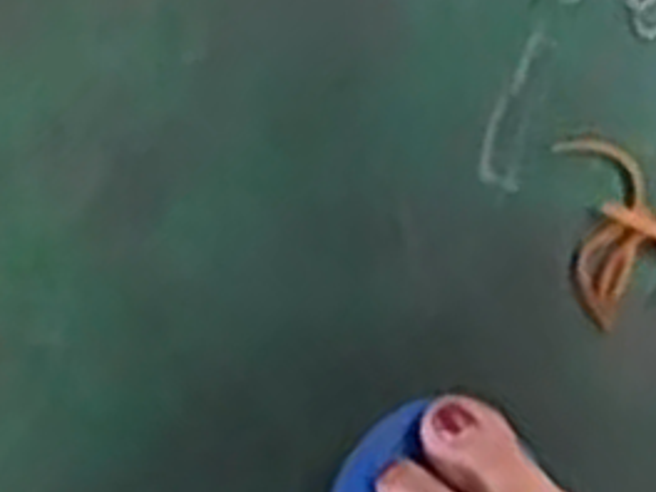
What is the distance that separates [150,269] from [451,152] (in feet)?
0.417

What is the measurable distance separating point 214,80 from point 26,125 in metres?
0.077

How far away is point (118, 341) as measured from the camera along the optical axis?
69.4 cm

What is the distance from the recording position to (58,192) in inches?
27.98

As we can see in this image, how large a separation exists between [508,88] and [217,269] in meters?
0.135

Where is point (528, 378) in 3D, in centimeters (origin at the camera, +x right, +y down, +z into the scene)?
(7.8, 5.2, 68.3)

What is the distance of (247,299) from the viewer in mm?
697

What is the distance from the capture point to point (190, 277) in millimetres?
700

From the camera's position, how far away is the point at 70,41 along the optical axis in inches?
28.34

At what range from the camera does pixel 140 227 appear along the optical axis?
0.706 metres

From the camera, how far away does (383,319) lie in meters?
0.691

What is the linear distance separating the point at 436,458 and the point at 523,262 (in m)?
0.094

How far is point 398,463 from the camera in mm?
649

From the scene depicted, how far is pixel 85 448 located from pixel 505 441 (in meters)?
0.161

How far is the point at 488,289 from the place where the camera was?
692 millimetres

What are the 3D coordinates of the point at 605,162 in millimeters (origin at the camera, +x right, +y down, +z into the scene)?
(109, -33, 694)

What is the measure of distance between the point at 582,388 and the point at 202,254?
0.158 meters

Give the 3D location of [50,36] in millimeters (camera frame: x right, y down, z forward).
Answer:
(-111, -84, 719)
